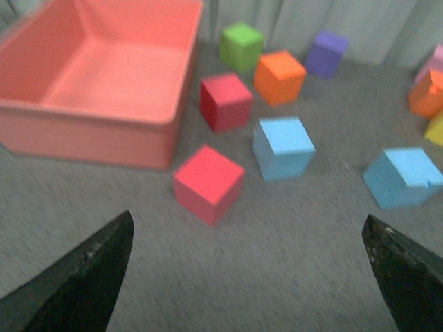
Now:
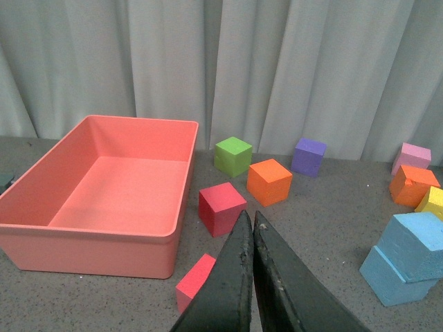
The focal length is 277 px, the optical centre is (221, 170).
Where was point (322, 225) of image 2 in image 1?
[331, 130]
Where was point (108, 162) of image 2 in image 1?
[99, 45]
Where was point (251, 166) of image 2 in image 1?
[261, 59]
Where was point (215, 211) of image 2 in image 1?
[218, 104]
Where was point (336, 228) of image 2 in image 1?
[344, 133]
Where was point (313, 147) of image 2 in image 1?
[334, 43]
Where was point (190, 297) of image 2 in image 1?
[189, 186]
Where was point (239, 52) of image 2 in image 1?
out of view
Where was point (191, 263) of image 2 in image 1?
[190, 157]
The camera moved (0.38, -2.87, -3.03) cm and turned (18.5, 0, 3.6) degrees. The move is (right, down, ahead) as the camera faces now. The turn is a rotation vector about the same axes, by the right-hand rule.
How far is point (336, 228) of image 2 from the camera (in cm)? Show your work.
Match in image 1: (344, 133)
Lens distortion: small
Without the rotation = (344, 133) rotated by (-18.5, 0, -3.6) degrees = (345, 215)
Disparity in y = 215 - 228 = -13 px
Pixels from centre = 215 - 170 = 45 px
Depth = (focal length * move down - pixels from centre * move ahead) / disparity = (277 * (-2.87) - 45 * (-3.03)) / (-13) = (-794.99 - (-136.35)) / (-13) = -658.64 / (-13) = 50.7 cm
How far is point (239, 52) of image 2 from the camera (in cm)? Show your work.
Match in image 1: out of view, so can't triangulate
Depth by eye ≈ 56.9 cm
